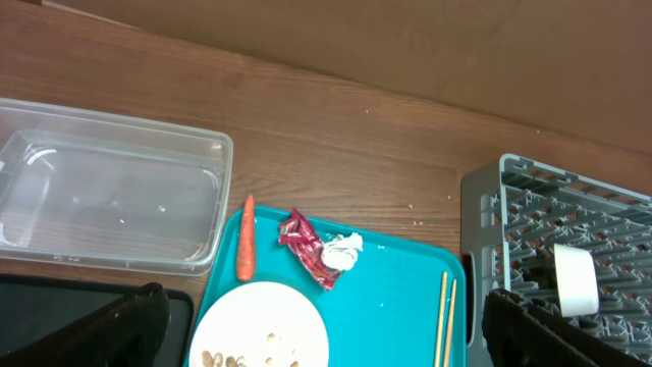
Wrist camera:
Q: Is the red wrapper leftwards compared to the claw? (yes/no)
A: yes
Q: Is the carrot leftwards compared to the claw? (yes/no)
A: yes
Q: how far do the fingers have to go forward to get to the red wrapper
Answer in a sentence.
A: The remaining forward travel before the fingers are even with the red wrapper is 35.1 cm.
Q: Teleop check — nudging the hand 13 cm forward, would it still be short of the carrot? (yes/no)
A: yes
